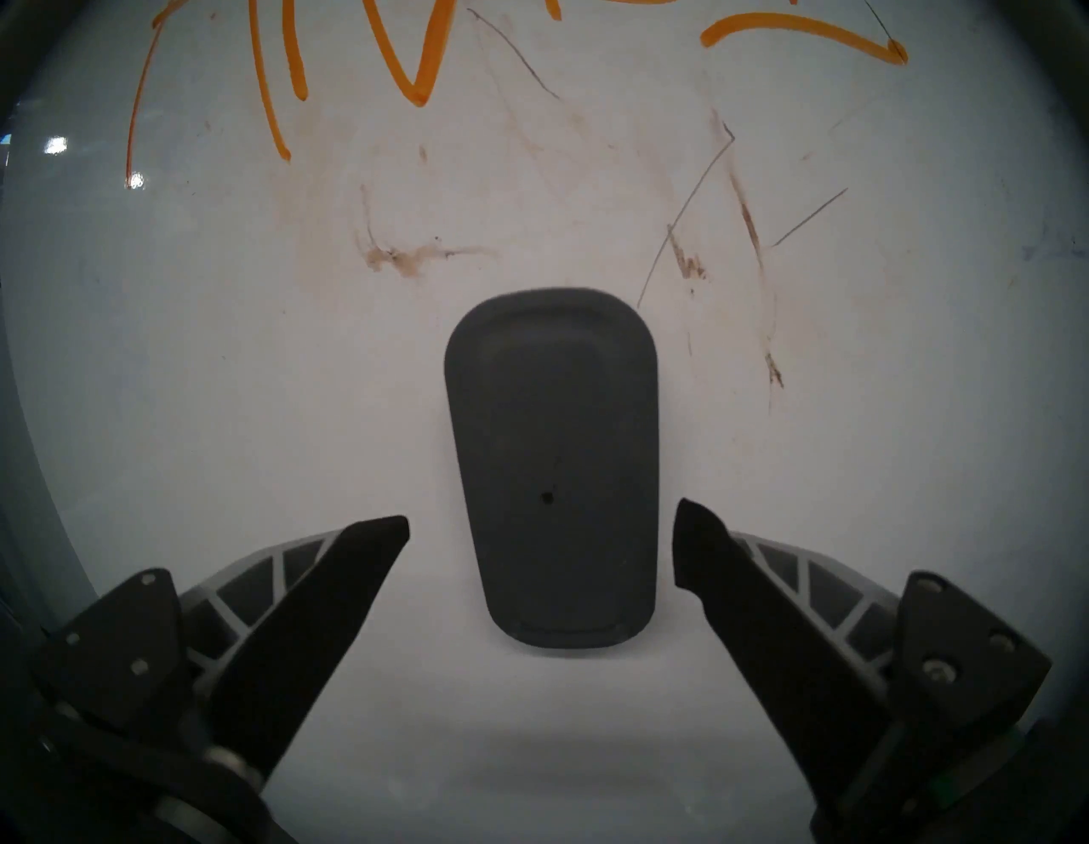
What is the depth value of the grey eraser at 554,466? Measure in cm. 12.0
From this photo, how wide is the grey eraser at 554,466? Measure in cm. 5.9
